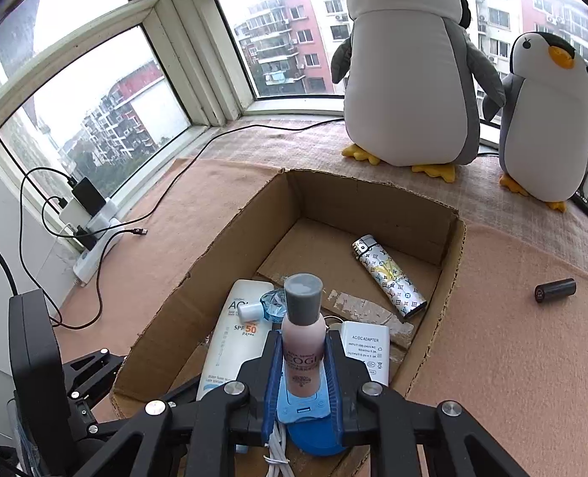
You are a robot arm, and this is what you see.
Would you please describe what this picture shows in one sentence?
A black gripper holds a pink bottle with a grey cap over a cardboard box of assorted items, with plush toys and windows behind it.
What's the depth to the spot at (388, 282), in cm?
The camera is separated from the spot at (388, 282) by 18.8 centimeters.
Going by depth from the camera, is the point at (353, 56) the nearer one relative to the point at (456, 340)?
No
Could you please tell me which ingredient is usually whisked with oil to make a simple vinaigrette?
Vinegar
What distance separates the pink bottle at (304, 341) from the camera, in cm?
The photo places the pink bottle at (304, 341) at a depth of 10.2 centimeters.
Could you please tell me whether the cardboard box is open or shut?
It is open.
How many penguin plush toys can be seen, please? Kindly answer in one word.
Two
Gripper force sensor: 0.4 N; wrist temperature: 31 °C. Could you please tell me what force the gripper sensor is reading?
The gripper force sensor reads 0.4 N.
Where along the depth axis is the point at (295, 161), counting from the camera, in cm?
The point at (295, 161) appears at a camera distance of 36.5 centimeters.
